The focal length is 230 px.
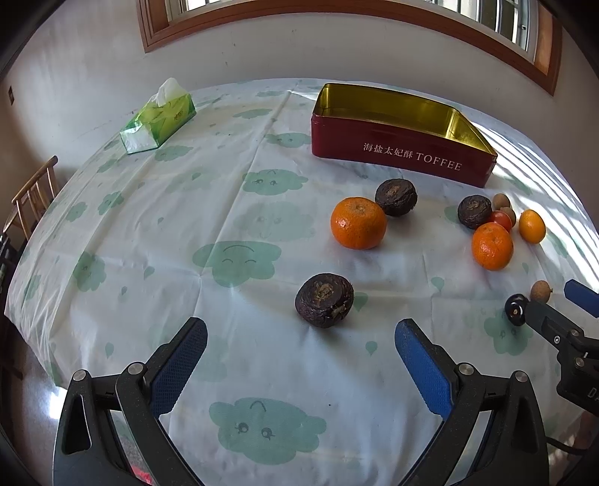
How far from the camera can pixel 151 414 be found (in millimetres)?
43

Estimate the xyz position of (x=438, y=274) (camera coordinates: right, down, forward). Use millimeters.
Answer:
(108, 17, 158)

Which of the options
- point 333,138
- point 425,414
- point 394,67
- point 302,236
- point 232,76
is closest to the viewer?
point 425,414

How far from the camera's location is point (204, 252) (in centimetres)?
17.8

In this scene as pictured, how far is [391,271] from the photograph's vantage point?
0.161 metres

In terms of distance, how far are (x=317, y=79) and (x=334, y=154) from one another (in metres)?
0.405

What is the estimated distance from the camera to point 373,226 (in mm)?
154

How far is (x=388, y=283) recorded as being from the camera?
156 mm

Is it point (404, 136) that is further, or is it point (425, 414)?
point (404, 136)

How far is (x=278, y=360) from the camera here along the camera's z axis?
13.0 cm

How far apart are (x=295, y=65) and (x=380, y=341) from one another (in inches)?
29.98

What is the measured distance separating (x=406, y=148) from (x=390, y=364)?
21.3 cm

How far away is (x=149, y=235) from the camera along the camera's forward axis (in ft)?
0.634

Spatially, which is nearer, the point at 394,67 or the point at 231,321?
the point at 231,321

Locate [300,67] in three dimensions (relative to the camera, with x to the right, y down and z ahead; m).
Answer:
(0.000, -0.576, 0.545)

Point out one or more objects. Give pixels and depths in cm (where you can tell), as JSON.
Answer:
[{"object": "red TOFFEE tin", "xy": [400, 154], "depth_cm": 22.2}, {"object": "tablecloth", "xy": [187, 232], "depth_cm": 19.1}, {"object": "wooden chair", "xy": [33, 194]}, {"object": "green tissue pack", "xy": [159, 117], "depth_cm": 28.6}]

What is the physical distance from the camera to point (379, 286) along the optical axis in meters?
0.155

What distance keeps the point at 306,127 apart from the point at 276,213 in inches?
7.14
